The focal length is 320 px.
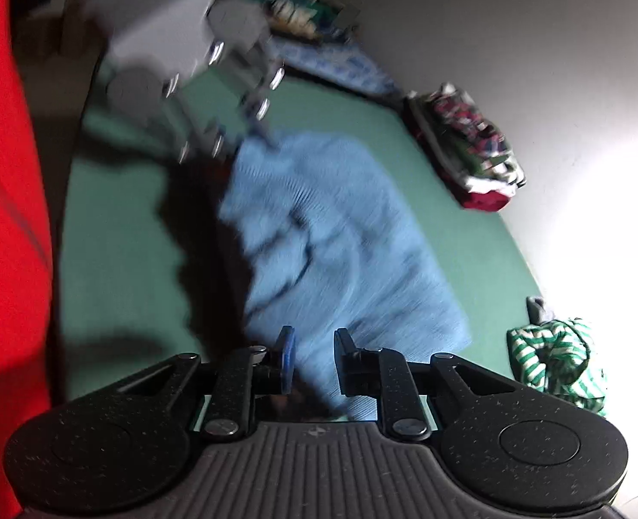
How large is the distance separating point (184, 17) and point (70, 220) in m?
0.184

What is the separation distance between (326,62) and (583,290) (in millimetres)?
776

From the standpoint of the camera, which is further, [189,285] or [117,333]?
[189,285]

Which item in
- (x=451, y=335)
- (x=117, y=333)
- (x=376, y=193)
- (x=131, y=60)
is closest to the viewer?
(x=131, y=60)

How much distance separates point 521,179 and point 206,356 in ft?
2.032

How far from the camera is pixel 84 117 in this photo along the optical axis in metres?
0.258

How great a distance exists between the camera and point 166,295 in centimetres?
22.9

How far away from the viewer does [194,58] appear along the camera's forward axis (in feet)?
0.592

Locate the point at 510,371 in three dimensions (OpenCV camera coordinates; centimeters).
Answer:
(28.4, 16.7, 39.5)

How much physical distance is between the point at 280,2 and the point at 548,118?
0.752 metres

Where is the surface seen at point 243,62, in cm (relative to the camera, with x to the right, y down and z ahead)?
(-5.8, -15.0, 20.8)

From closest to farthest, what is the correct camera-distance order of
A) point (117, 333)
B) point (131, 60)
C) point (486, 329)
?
point (131, 60) < point (117, 333) < point (486, 329)

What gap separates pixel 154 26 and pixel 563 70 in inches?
30.94

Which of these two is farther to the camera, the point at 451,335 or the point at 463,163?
the point at 463,163

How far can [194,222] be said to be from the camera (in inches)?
10.79

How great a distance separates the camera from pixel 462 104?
563 millimetres

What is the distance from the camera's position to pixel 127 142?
27.5 centimetres

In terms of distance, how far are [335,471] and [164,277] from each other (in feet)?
0.750

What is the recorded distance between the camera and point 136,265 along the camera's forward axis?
227mm

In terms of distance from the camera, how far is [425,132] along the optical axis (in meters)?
0.577

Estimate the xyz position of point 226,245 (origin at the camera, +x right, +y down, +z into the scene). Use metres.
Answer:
(-0.070, -0.011, 0.237)

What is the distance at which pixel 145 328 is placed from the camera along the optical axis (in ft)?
0.683

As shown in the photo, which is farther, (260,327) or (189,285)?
(189,285)
